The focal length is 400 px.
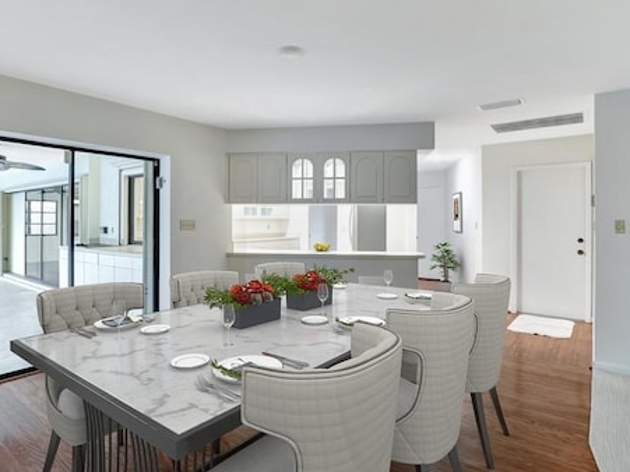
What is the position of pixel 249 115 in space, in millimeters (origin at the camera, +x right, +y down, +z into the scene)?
(-708, -1289, 4177)

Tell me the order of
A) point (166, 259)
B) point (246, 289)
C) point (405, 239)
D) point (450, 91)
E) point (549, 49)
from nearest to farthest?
1. point (246, 289)
2. point (549, 49)
3. point (450, 91)
4. point (166, 259)
5. point (405, 239)

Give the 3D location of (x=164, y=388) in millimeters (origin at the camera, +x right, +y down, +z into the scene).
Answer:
(-499, 501, 1303)

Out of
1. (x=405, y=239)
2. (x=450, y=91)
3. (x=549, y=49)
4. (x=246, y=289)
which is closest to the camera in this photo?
(x=246, y=289)

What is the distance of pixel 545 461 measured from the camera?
228cm

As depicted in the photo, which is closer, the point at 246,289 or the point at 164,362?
the point at 164,362

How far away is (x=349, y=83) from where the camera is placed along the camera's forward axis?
3.19 meters

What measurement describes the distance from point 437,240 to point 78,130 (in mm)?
7006

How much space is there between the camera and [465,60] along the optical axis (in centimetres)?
277

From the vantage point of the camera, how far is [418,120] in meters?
4.44

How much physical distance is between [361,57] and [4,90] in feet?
8.84

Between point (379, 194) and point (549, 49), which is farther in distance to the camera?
point (379, 194)

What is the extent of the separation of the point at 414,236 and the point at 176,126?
3380 mm

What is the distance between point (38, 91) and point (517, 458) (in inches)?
165

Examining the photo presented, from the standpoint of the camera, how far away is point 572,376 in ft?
11.5

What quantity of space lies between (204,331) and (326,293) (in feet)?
2.42

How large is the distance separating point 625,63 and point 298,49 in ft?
7.53

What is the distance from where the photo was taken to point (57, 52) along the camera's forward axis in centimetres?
250

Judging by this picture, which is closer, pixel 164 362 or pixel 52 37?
pixel 164 362

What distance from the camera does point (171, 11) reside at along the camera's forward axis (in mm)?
2032

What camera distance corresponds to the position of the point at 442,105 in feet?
12.6

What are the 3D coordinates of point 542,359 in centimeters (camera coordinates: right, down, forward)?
(211, 114, 388)

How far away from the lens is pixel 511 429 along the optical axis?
2.62 m
